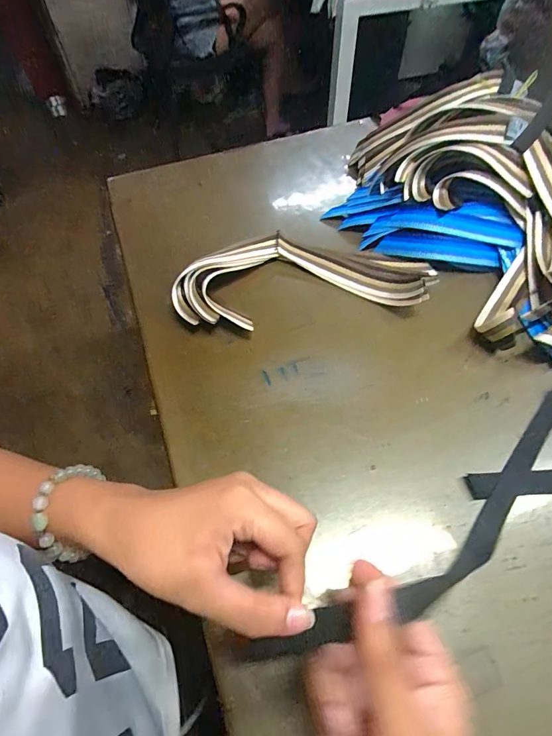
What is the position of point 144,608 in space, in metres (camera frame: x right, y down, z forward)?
(-0.114, 0.209, 0.328)

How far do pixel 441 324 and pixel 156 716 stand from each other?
0.42 meters

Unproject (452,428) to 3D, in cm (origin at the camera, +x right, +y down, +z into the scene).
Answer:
(15.5, 5.3, 33.0)

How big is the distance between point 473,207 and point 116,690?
0.53 metres

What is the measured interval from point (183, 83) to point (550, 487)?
2.44 m

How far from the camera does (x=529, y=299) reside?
39.1 cm

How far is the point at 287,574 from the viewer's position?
0.636 feet

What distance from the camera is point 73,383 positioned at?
35.2cm

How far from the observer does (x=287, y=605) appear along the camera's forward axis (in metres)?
0.18

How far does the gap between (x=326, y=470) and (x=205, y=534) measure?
0.14 m

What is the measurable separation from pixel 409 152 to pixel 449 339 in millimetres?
222

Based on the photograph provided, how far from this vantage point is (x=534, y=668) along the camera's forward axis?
0.24m

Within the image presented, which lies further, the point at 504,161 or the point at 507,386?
the point at 504,161

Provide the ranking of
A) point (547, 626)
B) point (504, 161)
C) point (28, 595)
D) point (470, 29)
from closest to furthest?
1. point (28, 595)
2. point (547, 626)
3. point (504, 161)
4. point (470, 29)

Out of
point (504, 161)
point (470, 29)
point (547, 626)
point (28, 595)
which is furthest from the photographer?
point (470, 29)

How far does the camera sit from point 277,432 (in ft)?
1.08

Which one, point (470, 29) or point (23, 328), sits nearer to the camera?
point (23, 328)

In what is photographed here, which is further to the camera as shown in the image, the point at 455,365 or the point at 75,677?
the point at 455,365

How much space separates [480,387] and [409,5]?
4.407ft

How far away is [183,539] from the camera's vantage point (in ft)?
0.64

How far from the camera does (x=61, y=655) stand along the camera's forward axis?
0.634 ft

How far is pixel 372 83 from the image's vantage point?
1.30m

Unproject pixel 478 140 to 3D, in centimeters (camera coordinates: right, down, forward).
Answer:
(21.5, -24.3, 39.9)
